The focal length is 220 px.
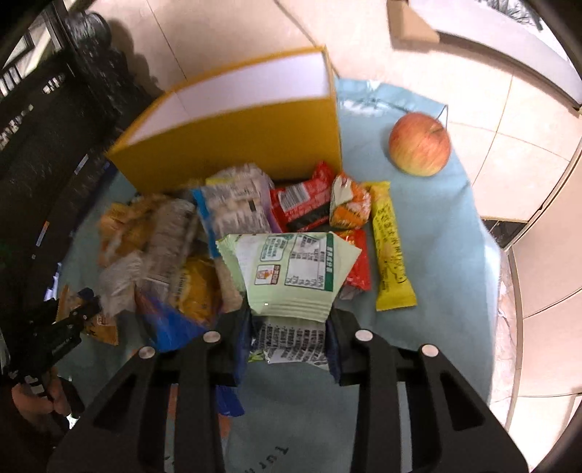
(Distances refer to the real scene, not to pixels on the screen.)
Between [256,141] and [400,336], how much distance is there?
229mm

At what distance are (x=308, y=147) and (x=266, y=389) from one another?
0.773 ft

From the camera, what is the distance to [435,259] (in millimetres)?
185

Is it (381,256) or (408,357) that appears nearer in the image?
(408,357)

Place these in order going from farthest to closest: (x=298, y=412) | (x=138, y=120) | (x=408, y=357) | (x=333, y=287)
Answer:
(x=138, y=120) > (x=298, y=412) > (x=333, y=287) > (x=408, y=357)

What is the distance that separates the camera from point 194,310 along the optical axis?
0.184m

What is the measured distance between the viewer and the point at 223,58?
36.2 centimetres

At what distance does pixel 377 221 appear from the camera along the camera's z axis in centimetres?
20.5

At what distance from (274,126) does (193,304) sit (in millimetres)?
182

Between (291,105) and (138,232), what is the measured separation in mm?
225

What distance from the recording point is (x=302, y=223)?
22.1 cm

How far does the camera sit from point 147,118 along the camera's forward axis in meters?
0.304

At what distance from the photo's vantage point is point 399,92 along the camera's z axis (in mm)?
311

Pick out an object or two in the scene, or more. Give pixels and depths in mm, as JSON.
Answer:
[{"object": "yellow bar", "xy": [391, 247], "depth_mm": 187}, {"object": "apple", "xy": [418, 144], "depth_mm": 194}, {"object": "pale green packet", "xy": [291, 273], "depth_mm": 98}, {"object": "light blue cloth", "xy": [436, 226], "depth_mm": 200}]

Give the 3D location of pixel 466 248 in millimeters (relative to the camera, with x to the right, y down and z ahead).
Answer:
(187, 11, 178)

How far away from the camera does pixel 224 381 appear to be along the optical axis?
0.201 feet

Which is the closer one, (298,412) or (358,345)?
(358,345)

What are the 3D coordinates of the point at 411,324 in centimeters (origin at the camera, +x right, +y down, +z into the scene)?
(10.8, 7.5, 16.4)
